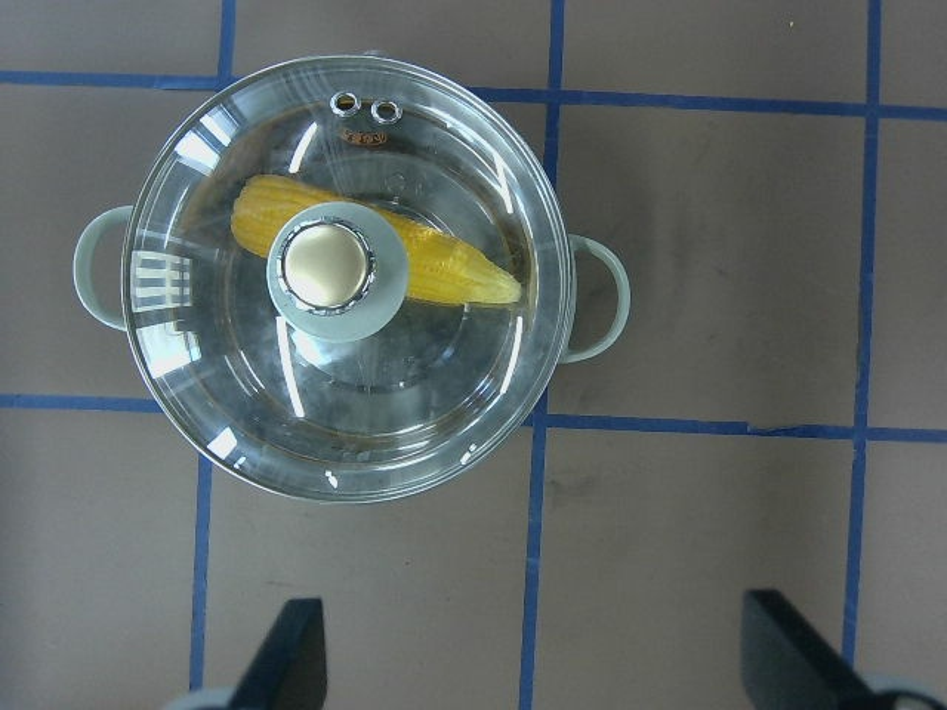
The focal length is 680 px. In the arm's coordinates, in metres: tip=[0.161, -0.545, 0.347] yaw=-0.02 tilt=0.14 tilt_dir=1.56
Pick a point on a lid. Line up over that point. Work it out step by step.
Lid: at (346, 265)
Spot straight below the gripper: (496, 456)
Offset right in the image ≈ -0.069 m
Offset up in the image ≈ 0.107 m
Image right, in the arm's axes = (cos(yaw), sin(yaw)) = (cos(-0.02), sin(-0.02)) = (1.000, -0.020)
Image up, in the arm's axes = (-sin(yaw), cos(yaw)) = (0.020, 1.000)
Move = offset right × image right + offset up × image up = -0.069 × (1.000, -0.020) + 0.107 × (0.020, 1.000) = (-0.067, 0.108) m
Target = tip + move = (0.161, -0.545) + (-0.067, 0.108) = (0.094, -0.437) m
Length of the move = √((-0.067)² + 0.108²) = 0.127 m
Lined up before the move (within 0.02 m)? 0.127 ≥ 0.02, so no
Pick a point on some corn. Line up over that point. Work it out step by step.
Corn: at (449, 272)
Spot straight below the gripper: (496, 456)
Offset right in the image ≈ -0.028 m
Offset up in the image ≈ 0.120 m
Image right, in the arm's axes = (cos(yaw), sin(yaw)) = (cos(-0.02), sin(-0.02)) = (1.000, -0.020)
Image up, in the arm's axes = (-sin(yaw), cos(yaw)) = (0.020, 1.000)
Move = offset right × image right + offset up × image up = -0.028 × (1.000, -0.020) + 0.120 × (0.020, 1.000) = (-0.026, 0.121) m
Target = tip + move = (0.161, -0.545) + (-0.026, 0.121) = (0.135, -0.424) m
Length of the move = √((-0.026)² + 0.121²) = 0.124 m
Lined up before the move (within 0.02 m)? 0.124 ≥ 0.02, so no
